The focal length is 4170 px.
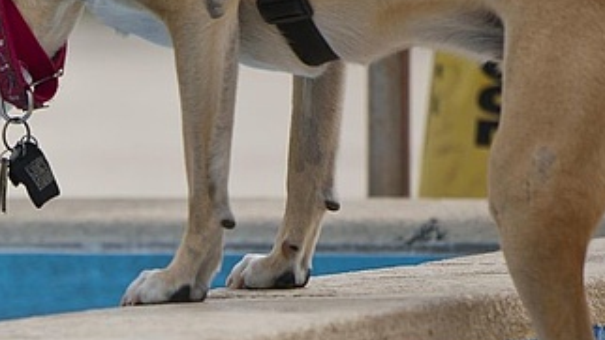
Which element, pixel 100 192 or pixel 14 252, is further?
pixel 100 192

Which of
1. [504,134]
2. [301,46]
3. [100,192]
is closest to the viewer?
[504,134]

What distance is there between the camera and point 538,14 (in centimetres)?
629

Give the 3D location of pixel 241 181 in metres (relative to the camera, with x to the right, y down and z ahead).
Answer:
(-0.27, 0.05, 18.74)

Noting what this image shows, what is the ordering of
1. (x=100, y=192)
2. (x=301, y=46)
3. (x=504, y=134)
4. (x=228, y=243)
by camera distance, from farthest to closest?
(x=100, y=192) > (x=228, y=243) > (x=301, y=46) > (x=504, y=134)

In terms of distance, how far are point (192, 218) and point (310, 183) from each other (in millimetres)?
783

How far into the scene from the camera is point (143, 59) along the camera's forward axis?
131ft

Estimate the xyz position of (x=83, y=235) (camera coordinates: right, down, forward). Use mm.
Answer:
(-588, 177, 11207)

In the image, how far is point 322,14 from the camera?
7127mm

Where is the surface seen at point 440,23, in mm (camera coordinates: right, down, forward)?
(226, -240, 6838)

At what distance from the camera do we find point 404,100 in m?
12.2

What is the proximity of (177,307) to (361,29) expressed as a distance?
2.08 feet

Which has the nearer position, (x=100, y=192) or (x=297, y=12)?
(x=297, y=12)

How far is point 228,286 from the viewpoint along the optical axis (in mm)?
7939

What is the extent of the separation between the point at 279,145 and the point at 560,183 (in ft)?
55.2

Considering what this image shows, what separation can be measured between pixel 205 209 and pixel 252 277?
2.09ft

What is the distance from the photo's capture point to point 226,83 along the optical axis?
7170 mm

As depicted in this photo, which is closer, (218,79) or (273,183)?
(218,79)

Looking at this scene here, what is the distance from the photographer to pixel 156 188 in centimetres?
1812

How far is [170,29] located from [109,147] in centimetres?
1553

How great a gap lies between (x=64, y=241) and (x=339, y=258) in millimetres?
813

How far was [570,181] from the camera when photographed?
6.10 meters

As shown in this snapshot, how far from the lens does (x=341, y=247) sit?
10.9m
